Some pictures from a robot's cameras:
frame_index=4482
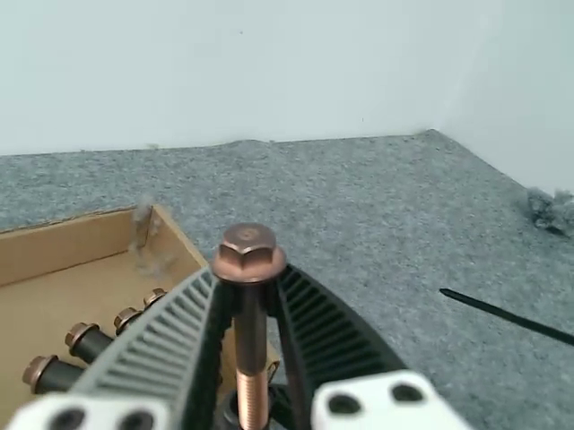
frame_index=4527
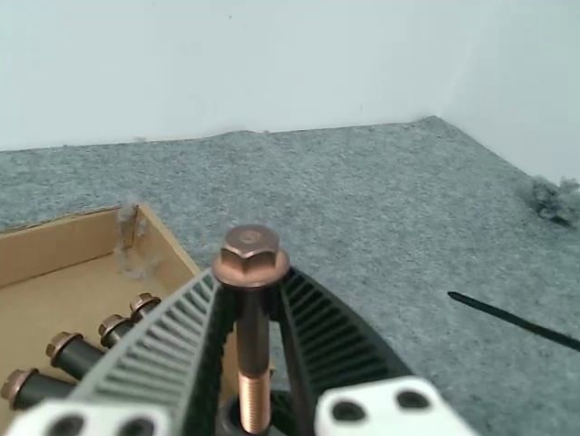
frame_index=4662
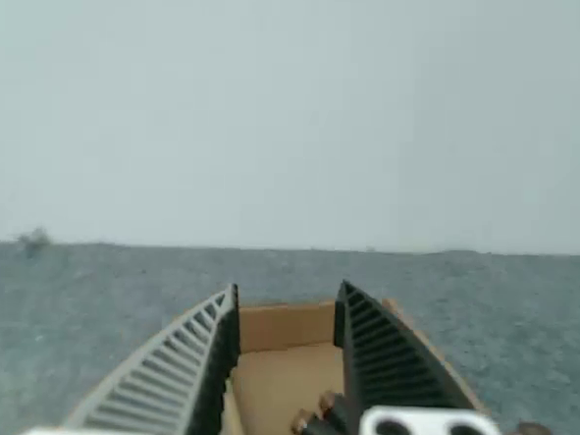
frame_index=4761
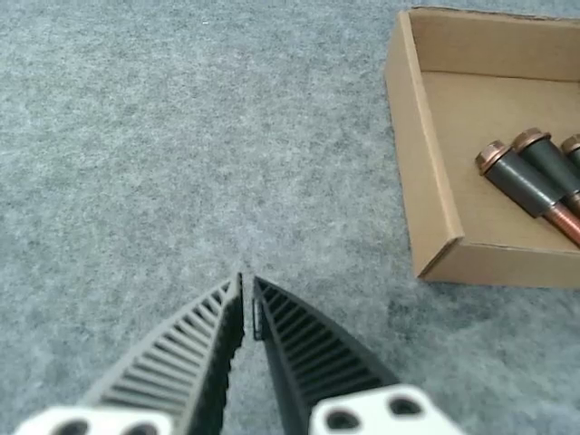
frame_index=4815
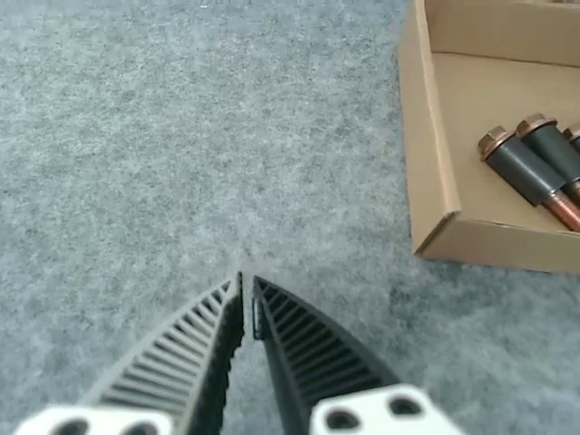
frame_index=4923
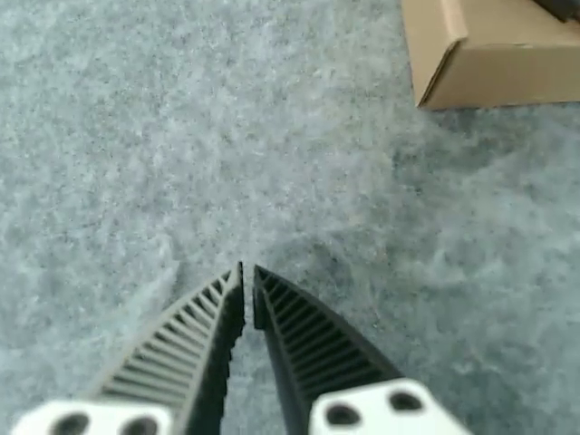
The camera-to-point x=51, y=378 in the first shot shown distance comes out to twenty-four centimetres.
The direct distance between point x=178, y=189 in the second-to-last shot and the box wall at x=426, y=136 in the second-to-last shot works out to twelve centimetres.
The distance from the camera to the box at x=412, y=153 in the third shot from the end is twenty centimetres.
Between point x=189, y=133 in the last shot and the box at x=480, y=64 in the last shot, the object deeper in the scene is point x=189, y=133 in the last shot.
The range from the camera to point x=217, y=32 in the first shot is forty-six centimetres.
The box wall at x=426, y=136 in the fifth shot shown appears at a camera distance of nineteen centimetres.
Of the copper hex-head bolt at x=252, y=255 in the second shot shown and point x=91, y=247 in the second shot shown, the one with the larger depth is point x=91, y=247 in the second shot shown.
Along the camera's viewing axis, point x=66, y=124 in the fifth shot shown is twenty-two centimetres out.
